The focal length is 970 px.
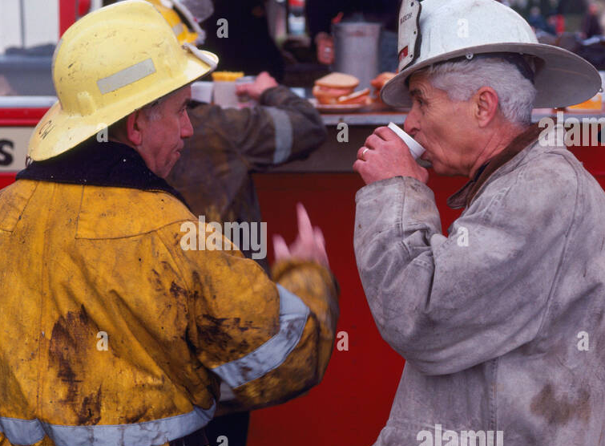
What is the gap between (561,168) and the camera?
1890mm

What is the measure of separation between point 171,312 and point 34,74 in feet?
7.82

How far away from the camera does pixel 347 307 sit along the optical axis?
4.01 m

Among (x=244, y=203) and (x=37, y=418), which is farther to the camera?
(x=244, y=203)

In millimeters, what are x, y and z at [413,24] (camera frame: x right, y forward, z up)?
(228, 2050, 409)

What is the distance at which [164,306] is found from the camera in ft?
6.32

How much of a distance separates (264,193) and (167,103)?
1.83 metres

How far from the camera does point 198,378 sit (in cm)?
207

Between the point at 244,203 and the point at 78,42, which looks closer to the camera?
the point at 78,42

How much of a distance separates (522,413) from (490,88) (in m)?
0.64

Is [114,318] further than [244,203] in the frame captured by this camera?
No

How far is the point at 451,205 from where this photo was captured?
209 centimetres

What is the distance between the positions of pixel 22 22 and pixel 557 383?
2935 millimetres

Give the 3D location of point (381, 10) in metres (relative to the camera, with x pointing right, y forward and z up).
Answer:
(0.36, 4.50, 0.96)

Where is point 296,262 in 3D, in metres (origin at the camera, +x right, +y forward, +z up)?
(-0.02, 2.24, -0.09)

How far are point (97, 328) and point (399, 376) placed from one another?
233cm

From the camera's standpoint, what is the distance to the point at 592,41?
14.1 feet

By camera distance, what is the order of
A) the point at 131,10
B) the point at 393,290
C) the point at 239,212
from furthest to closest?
1. the point at 239,212
2. the point at 131,10
3. the point at 393,290

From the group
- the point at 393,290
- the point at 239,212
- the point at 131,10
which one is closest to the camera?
the point at 393,290

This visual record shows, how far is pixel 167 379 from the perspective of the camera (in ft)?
6.56

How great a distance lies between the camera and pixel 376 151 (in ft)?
6.60

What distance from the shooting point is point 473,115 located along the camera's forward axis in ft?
6.49

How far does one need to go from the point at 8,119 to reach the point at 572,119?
2.18m
